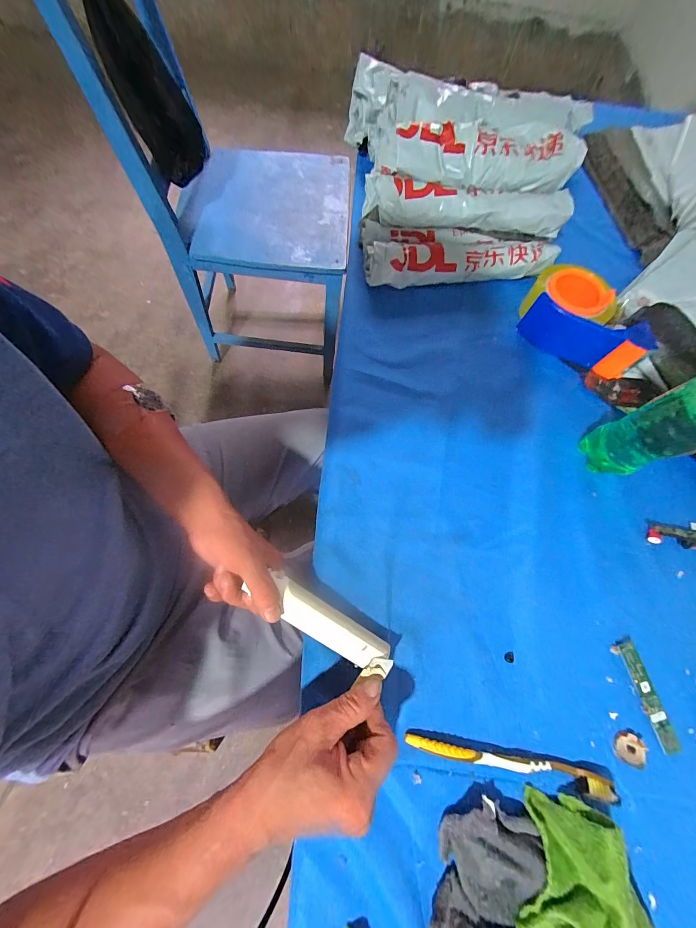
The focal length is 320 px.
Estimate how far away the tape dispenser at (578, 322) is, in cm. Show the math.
Edge pixels: (538, 275), (654, 349)
True span across the view ≈ 18.1 cm
Span in the image = √((654 − 538)² + (349 − 275)²) = 138 px
Depth = focal length × true span ÷ span in the image = 320 × 18.1 ÷ 138 = 42.0 cm
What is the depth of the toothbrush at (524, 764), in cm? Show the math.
Edge pixels: (405, 730), (615, 790)
True span across the view ≈ 19.5 cm
Span in the image = √((615 − 405)² + (790 − 730)²) = 218 px
Depth = focal length × true span ÷ span in the image = 320 × 19.5 ÷ 218 = 28.6 cm
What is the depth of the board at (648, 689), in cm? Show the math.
Edge pixels: (619, 640), (677, 752)
True span across the view ≈ 12.3 cm
Span in the image = √((677 − 619)² + (752 − 640)²) = 126 px
Depth = focal length × true span ÷ span in the image = 320 × 12.3 ÷ 126 = 31.2 cm
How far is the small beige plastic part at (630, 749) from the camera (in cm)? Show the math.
Edge pixels: (631, 730), (631, 767)
True span across the view ≈ 3.4 cm
Span in the image = 767 − 730 = 37 px
Depth = focal length × true span ÷ span in the image = 320 × 3.4 ÷ 37 = 29.4 cm
